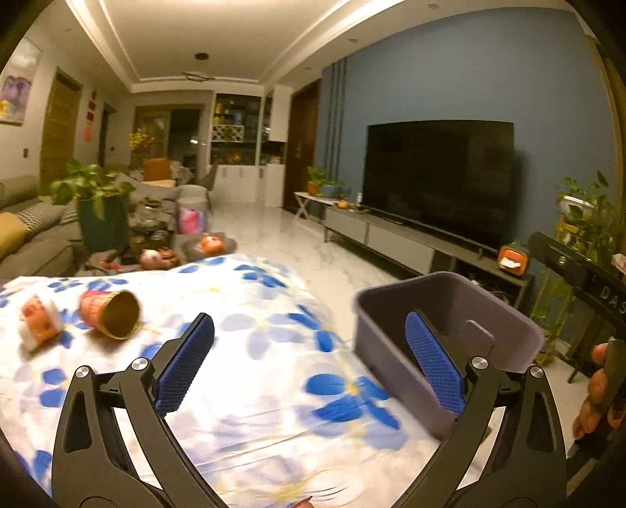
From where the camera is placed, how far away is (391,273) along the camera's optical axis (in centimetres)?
186.3

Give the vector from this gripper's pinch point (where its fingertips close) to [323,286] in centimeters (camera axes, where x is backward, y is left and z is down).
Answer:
(-147.9, -8.4, 21.6)

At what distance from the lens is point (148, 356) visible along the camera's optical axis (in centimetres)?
19.5

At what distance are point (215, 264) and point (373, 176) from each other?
199.2cm

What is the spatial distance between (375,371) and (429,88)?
2202 millimetres

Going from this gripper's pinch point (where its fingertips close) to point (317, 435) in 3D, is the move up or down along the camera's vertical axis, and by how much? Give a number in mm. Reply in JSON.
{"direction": "down", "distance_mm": 110}

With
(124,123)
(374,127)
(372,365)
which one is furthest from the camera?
(124,123)

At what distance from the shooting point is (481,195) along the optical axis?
4.001ft

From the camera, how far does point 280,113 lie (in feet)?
13.16

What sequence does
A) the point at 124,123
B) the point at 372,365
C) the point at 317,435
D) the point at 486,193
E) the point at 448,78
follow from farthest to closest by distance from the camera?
the point at 124,123 → the point at 448,78 → the point at 486,193 → the point at 372,365 → the point at 317,435

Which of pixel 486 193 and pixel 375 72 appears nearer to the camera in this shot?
pixel 486 193

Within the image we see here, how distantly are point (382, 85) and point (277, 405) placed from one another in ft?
8.86

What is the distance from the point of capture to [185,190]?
2153 millimetres

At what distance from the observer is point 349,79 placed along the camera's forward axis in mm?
2434

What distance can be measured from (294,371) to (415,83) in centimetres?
236.8

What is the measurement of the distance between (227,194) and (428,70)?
4252 millimetres

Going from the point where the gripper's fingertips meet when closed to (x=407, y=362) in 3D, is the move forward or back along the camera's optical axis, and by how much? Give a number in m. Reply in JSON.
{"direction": "forward", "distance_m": 0.064}

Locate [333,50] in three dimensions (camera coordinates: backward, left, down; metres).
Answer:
(-2.304, -0.289, -2.593)

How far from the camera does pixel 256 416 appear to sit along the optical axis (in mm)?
153

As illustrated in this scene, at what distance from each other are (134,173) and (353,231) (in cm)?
295.0

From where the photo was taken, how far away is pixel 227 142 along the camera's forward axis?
4383mm

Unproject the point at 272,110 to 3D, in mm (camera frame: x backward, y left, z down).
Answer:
(-3942, 739, -2642)

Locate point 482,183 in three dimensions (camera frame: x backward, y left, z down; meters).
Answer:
(-1.195, -1.098, -0.422)

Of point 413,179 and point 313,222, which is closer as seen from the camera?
point 413,179

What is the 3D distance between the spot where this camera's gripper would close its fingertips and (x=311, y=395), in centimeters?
10.8

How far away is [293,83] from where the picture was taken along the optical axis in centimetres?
363.7
